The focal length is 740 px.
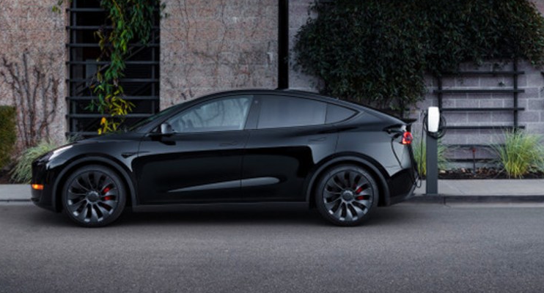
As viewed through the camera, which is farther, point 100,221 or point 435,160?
point 435,160

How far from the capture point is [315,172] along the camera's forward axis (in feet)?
27.8

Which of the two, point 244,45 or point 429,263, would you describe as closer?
point 429,263

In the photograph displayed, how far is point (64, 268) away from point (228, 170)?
8.51 feet

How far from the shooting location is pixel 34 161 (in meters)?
8.77

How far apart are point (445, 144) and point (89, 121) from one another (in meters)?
7.25

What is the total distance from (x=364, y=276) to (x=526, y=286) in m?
1.25

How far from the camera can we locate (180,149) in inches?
332

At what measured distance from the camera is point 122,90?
14.7 metres

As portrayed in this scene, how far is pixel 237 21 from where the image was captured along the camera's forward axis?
572 inches

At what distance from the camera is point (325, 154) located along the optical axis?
27.8ft

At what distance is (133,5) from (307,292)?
33.8ft

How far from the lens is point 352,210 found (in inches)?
334

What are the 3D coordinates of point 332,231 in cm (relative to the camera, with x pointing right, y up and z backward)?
(68, -95, -824)

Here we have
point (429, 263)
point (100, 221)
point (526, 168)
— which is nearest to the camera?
point (429, 263)

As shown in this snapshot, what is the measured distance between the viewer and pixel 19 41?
48.1 feet

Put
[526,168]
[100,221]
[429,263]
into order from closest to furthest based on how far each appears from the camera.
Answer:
[429,263] < [100,221] < [526,168]

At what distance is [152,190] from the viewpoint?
8397 mm

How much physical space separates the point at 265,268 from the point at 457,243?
2.26 m

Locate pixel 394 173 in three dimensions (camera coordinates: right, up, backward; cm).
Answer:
(141, -31, -853)

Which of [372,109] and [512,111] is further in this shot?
[512,111]

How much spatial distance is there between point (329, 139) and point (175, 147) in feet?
5.85

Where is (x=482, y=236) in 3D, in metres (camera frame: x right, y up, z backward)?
(2.24, -0.96, -7.87)
